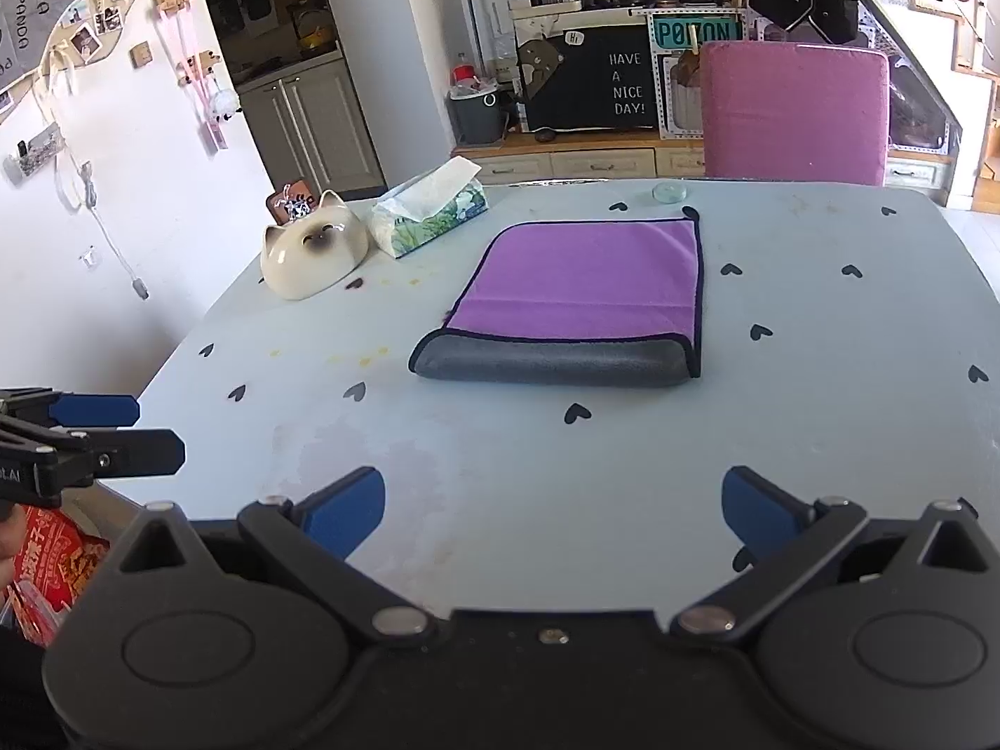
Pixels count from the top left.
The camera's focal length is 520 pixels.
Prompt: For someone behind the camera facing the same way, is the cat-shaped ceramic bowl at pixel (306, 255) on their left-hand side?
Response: yes

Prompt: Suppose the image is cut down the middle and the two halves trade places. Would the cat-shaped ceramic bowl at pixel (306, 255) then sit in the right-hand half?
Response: yes

